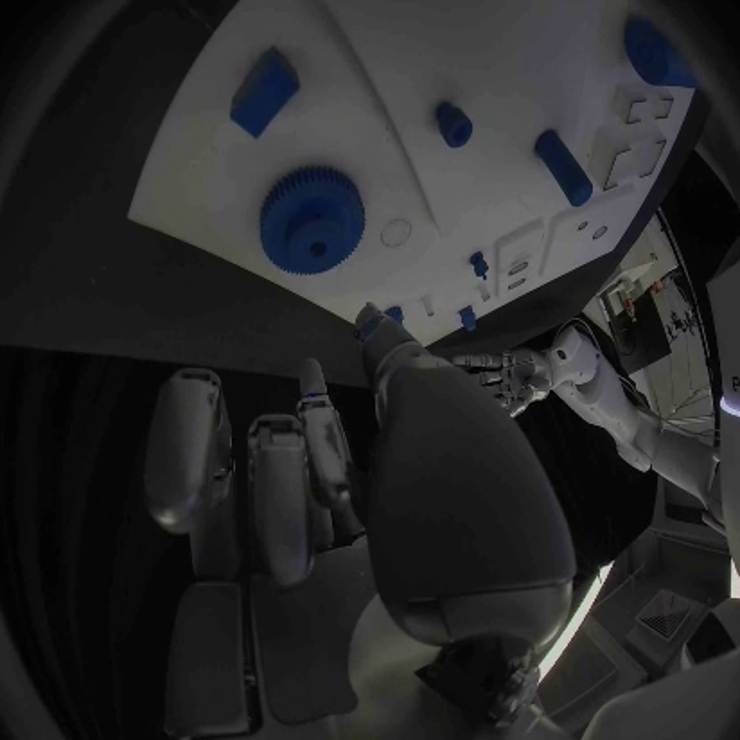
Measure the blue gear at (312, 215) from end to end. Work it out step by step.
True span: about 5.1 cm
Opposite edges: (312, 167), (312, 273)
Span in pixels = 273 - 167 = 106 px
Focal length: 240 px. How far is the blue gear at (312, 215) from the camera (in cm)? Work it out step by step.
Distance = focal length * true span / span in pixels = 240 * 5.1 / 106 = 11.5 cm
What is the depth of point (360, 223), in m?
0.13
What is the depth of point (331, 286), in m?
0.19
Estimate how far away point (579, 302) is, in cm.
44.0
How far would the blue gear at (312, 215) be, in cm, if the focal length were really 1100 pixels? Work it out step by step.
Distance = focal length * true span / span in pixels = 1100 * 5.1 / 106 = 52.9 cm
